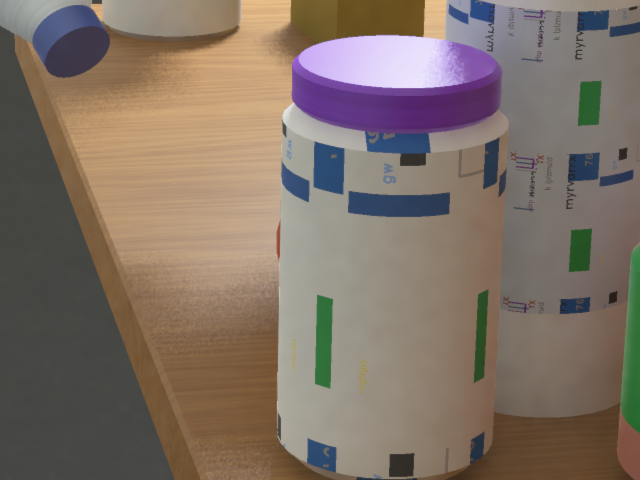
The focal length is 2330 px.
<question>Is the point at (513,30) in excess of 0.5 meters from the lens? Yes or no?</question>
<answer>Yes.</answer>
<question>Is the jar near (390,257) in excess of 0.51 meters from the lens? Yes or no?</question>
<answer>Yes.</answer>
<question>Is the point at (420,27) in excess of 2 meters from the lens? Yes or no?</question>
<answer>No.</answer>
<question>Is the point at (319,342) in excess of 1.1 meters from the lens? Yes or no?</question>
<answer>No.</answer>
<question>Is the point at (389,108) in excess of 0.5 meters from the lens? Yes or no?</question>
<answer>Yes.</answer>
<question>Is the point at (490,418) in excess of 2 meters from the lens? Yes or no?</question>
<answer>No.</answer>
<question>I'd like the distance from the camera to the point at (545,296). I need it in m.</question>
<answer>0.823 meters.</answer>
